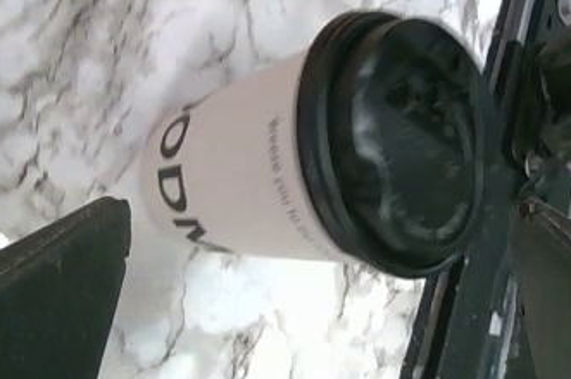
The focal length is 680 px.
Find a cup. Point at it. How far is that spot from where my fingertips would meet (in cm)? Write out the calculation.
Where the fingertips would meet: pixel (317, 215), depth ~ 14.9 cm
Cup: pixel (351, 152), depth ~ 19.1 cm
Forward = object depth - fingertip depth = 19.1 - 14.9 = 4.2 cm
Right of the fingertips ~ 0.8 cm
Down from the fingertips ~ -1.3 cm
Straight-line distance = sqrt(forward**2 + right**2 + down**2) = sqrt(4.2**2 + 0.8**2 + (-1.3)**2) = 4.5 cm
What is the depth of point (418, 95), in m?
0.21
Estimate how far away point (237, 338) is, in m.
0.30
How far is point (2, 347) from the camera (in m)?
0.10
